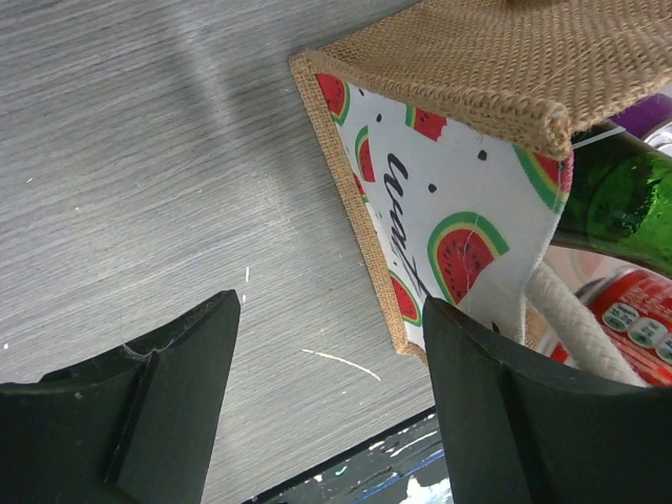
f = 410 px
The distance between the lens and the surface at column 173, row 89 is 19 cm.
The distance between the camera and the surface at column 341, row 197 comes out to 25 cm.
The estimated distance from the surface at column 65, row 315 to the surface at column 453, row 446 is 21 cm.
